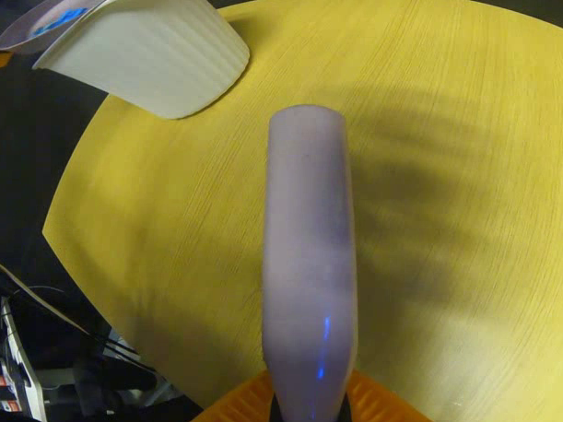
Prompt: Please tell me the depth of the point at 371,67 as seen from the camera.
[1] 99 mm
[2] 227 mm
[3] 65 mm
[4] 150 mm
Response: [2]

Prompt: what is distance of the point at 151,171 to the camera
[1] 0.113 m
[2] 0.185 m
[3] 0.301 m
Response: [3]

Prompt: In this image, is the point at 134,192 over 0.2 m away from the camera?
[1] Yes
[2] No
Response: [1]

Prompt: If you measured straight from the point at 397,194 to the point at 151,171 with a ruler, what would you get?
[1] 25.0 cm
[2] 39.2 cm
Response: [1]

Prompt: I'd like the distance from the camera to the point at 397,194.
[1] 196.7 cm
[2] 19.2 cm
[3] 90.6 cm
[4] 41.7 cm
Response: [2]

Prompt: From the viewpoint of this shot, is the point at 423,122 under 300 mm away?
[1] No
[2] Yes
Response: [2]

